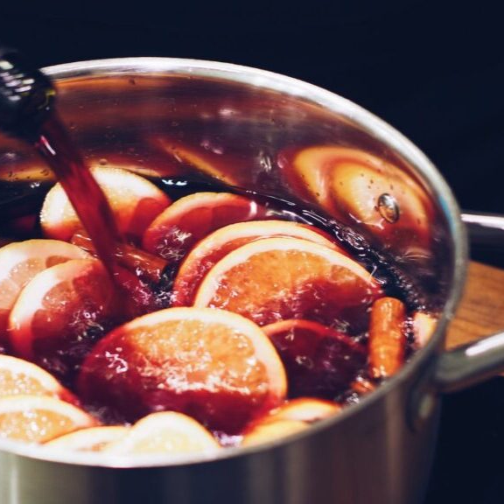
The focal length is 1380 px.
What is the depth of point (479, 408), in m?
0.570
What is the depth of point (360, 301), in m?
0.555
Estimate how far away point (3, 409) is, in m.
0.471
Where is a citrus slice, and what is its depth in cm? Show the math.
Pixel: (185, 367)
Edges: (82, 367), (283, 369)
Size in the image = sqrt((283 - 82)^2 + (369 - 367)^2) = 201 px
Actual size ≈ 7.4 cm
Distance from the camera = focal length * actual size / size in the image = 1380 * 7.4 / 201 = 50.8 cm
